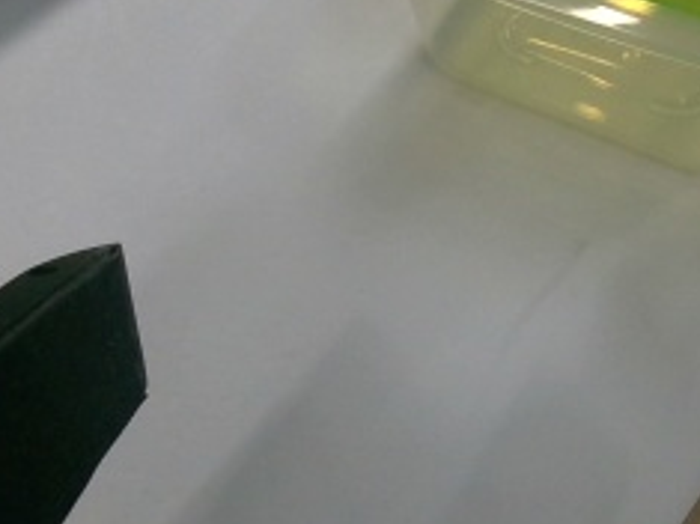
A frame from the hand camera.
Which one is closer up, the spot at 37,165 or the spot at 1,302?
1: the spot at 1,302
2: the spot at 37,165

1

distance camera the spot at 427,248
1: 3 cm
2: 14 cm
3: 7 cm

2

Would you say the container at 689,34 sits under 38 cm away from the camera?
1: Yes
2: No

1

Say which is nearer to the lens: the spot at 329,227 or the spot at 293,465.
1: the spot at 329,227
2: the spot at 293,465

2

From where this photo was taken, how far away is the spot at 242,141?
1: 16 cm
2: 50 cm
3: 24 cm
4: 34 cm

1

the depth at the spot at 347,394?
1: 7 cm
2: 13 cm

2

